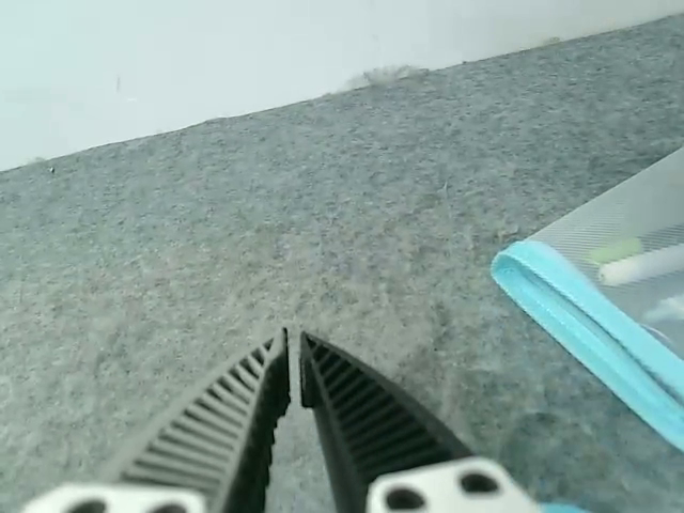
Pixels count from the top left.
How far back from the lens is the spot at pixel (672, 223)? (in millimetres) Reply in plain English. The depth is 262 mm.
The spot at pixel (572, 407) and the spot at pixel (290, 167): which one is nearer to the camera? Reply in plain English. It's the spot at pixel (572, 407).
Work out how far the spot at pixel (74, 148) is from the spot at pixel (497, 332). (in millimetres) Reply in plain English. Somewhere around 440 mm.
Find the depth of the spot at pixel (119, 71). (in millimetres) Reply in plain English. Its depth is about 441 mm.
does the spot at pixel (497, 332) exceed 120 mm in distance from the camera Yep.
